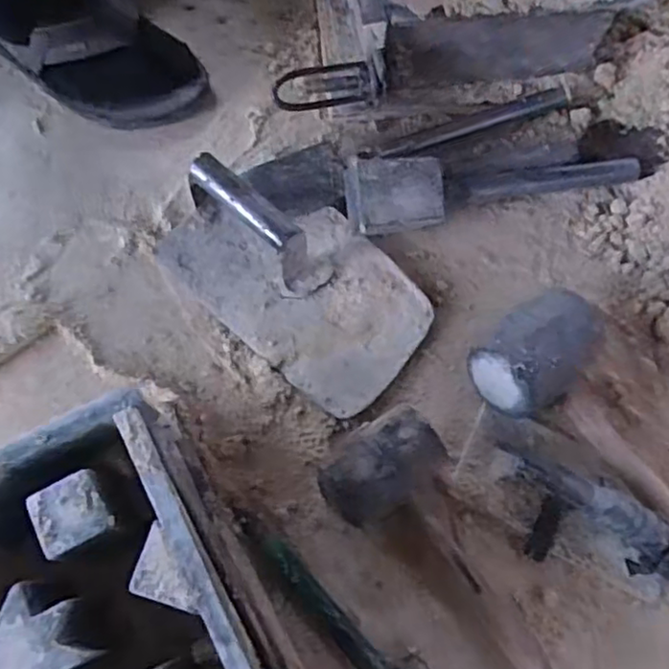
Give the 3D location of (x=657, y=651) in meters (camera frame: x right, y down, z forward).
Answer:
(0.246, 0.241, 0.512)

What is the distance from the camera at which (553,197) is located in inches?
24.25

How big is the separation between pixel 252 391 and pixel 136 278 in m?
0.145

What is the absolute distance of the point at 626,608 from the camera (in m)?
0.516

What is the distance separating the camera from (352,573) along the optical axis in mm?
498

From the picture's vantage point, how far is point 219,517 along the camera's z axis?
49.3 cm

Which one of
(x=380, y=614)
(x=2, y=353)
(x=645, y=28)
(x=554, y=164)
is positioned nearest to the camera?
(x=380, y=614)

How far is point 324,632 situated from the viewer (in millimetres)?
481

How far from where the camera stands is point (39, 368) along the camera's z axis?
0.546m

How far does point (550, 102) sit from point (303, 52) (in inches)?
9.44

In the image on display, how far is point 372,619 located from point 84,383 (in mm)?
289

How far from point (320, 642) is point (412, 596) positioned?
0.249ft

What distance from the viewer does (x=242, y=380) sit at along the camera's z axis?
1.797 ft

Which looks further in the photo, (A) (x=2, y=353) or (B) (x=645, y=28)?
(B) (x=645, y=28)

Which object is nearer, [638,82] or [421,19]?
[421,19]

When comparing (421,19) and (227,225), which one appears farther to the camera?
(227,225)

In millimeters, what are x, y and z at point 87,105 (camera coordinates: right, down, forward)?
(-232, -215, 631)

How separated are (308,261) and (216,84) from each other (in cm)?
21.5

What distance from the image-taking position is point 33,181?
2.026ft

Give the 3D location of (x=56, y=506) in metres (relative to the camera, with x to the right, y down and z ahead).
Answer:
(-0.159, 0.098, 0.384)

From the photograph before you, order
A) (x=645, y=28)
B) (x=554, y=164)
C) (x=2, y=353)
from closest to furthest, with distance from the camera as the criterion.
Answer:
(x=2, y=353) → (x=554, y=164) → (x=645, y=28)

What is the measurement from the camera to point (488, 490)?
52.3cm

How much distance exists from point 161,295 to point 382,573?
0.289m
